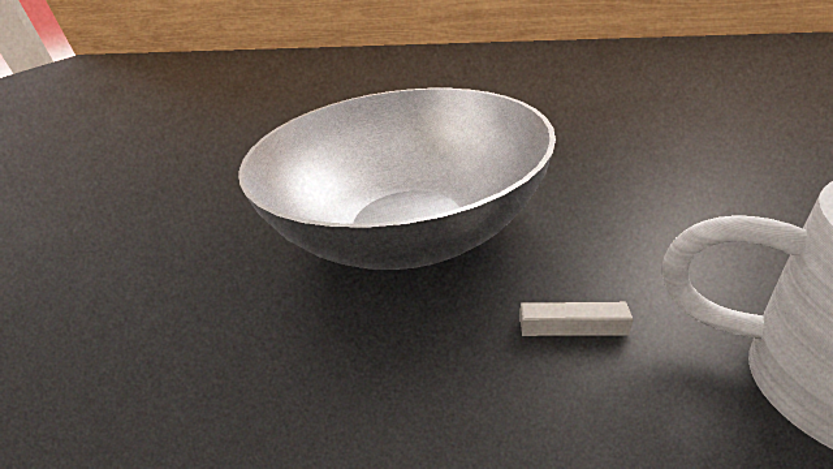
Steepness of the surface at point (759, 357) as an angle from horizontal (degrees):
87
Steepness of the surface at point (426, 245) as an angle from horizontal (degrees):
68
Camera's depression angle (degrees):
36
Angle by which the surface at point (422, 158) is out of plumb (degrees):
48
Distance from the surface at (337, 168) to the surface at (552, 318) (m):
0.20
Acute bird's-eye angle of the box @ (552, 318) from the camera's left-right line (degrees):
5
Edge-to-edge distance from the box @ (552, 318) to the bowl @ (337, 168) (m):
0.04
